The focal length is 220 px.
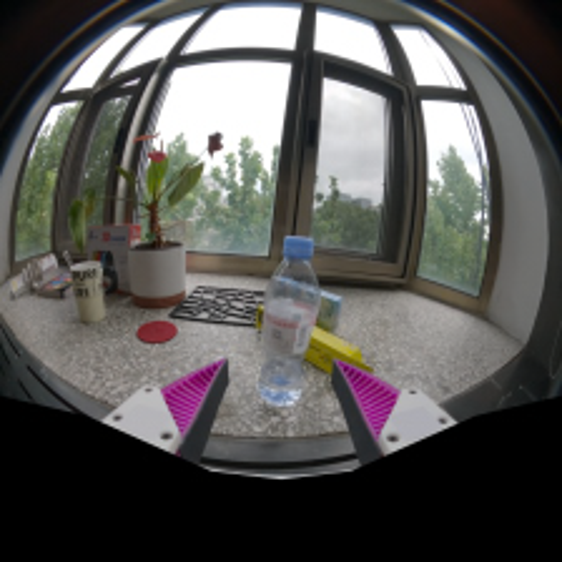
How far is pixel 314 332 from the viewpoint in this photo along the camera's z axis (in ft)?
1.229

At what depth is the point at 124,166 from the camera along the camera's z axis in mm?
654

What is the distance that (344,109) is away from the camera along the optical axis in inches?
28.54

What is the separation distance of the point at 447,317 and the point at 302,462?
0.747 meters

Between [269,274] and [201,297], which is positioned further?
[269,274]

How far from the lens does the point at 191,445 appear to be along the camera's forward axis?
68 mm

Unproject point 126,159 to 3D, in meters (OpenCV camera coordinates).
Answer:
(-0.670, -0.524, 0.651)

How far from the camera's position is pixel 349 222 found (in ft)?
2.938

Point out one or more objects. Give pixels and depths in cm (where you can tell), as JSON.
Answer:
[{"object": "speckled stone counter", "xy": [101, 360]}, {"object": "black trivet", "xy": [222, 304], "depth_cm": 56.8}, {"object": "red lid", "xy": [156, 332], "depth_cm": 38.4}, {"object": "clear plastic water bottle", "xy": [289, 322]}, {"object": "potted plant", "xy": [156, 252], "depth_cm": 45.6}, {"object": "small jar", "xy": [91, 294]}]

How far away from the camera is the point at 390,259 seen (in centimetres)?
93.1

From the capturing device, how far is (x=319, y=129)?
26.78 inches

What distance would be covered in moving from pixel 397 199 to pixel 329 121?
464 mm

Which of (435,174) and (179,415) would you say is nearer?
(179,415)

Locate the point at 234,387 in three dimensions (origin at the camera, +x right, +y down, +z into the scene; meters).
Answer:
(-0.068, 0.155, 0.286)

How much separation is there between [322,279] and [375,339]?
1.624 ft

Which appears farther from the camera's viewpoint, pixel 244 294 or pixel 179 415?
pixel 244 294

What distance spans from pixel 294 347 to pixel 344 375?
0.107 m

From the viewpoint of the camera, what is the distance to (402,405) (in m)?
0.082
